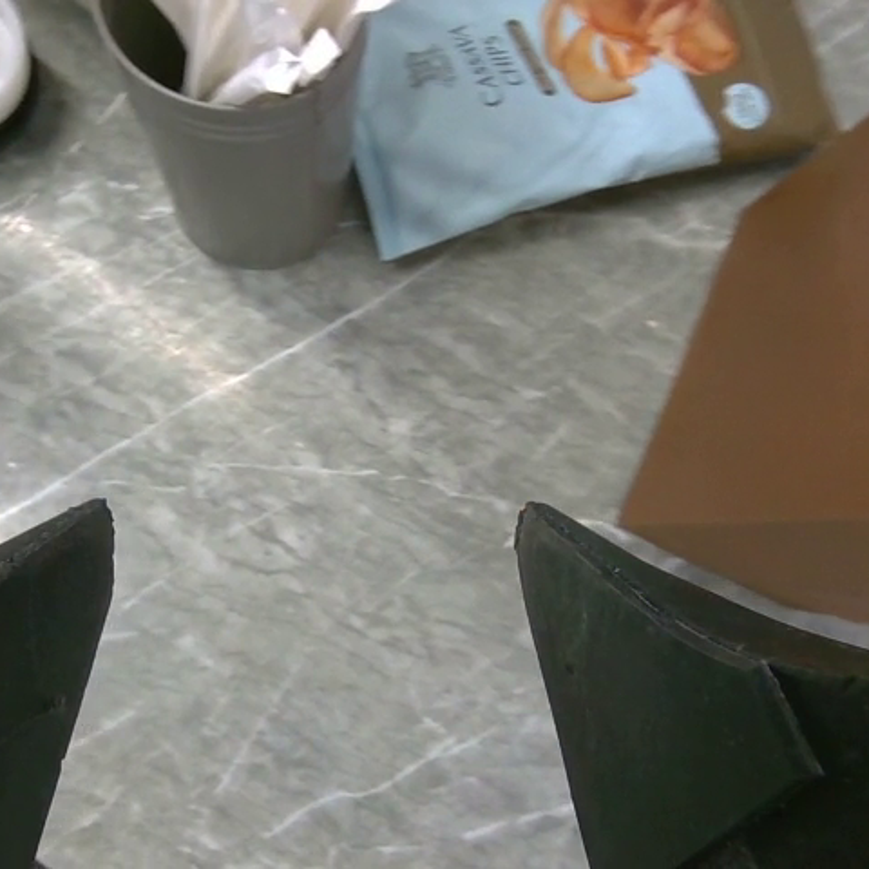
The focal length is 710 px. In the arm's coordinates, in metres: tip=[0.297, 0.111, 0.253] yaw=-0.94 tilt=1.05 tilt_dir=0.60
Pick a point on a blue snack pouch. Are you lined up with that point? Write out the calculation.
Blue snack pouch: pixel (506, 107)
Spot straight below the gripper: (318, 540)
Gap right in the image ≈ 0.103 m
Gap up in the image ≈ 0.236 m
Image right, in the arm's axes = (cos(yaw), sin(yaw)) = (cos(-0.94), sin(-0.94)) = (0.590, -0.808)
Image up, in the arm's axes = (-sin(yaw), cos(yaw)) = (0.808, 0.590)
Move = gap right · image right + gap up · image up = 0.103 · (0.590, -0.808) + 0.236 · (0.808, 0.590) = (0.251, 0.056) m
Goal = tip + move = (0.297, 0.111) + (0.251, 0.056) = (0.548, 0.167) m
Length of the move = √(0.251² + 0.056²) = 0.257 m
Lined up (within 0.02 m)? 0.257 ≥ 0.02, so no
